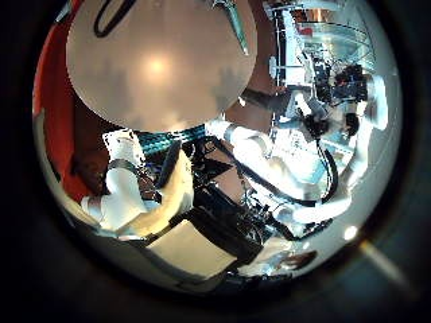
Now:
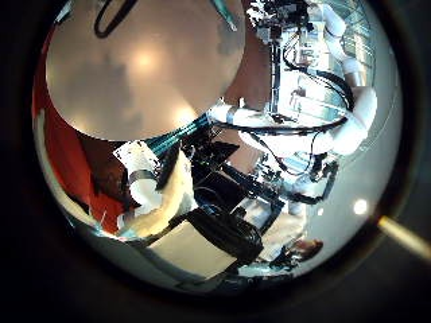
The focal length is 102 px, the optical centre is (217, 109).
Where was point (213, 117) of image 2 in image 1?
[211, 131]
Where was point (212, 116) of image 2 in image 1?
[210, 130]
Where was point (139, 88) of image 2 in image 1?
[150, 79]
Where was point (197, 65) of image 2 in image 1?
[207, 76]
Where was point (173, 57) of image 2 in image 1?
[188, 62]
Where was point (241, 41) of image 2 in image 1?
[250, 65]
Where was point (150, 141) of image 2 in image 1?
[142, 137]
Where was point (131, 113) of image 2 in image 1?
[134, 100]
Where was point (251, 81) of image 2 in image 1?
[253, 109]
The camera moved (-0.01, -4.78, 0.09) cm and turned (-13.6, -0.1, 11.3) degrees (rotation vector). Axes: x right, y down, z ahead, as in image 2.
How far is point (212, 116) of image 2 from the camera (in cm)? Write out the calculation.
Same point in image 1: (210, 130)
Lens distortion: small
Without the rotation = (210, 130) rotated by (13.6, 0.1, -11.3) degrees = (212, 107)
Parallax in y = 107 - 116 = -9 px, too small to triangulate
Estimated depth ≈ 53.4 cm
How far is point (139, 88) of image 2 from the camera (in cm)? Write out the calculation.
Same point in image 1: (150, 79)
Lens distortion: too large to triangulate
Estimated depth ≈ 24.3 cm
